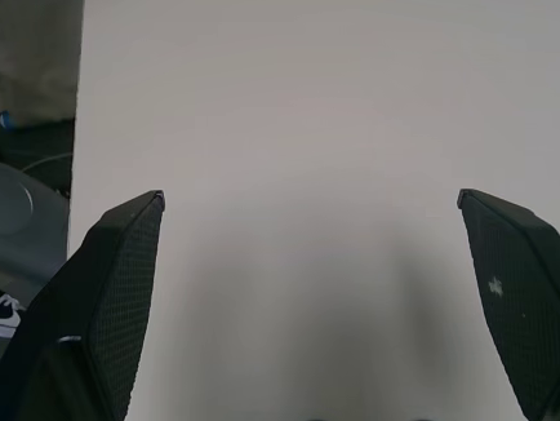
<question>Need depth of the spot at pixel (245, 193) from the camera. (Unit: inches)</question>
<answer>around 9.4 in</answer>
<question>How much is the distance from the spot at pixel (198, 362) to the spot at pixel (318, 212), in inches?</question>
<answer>around 3.3 in</answer>
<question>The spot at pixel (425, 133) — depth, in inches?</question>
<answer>around 10.2 in</answer>
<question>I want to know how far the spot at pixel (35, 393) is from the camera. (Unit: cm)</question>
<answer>around 7.6 cm</answer>
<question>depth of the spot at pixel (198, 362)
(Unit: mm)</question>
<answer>around 191 mm</answer>
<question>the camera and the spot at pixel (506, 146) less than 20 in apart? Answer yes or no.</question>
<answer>yes</answer>
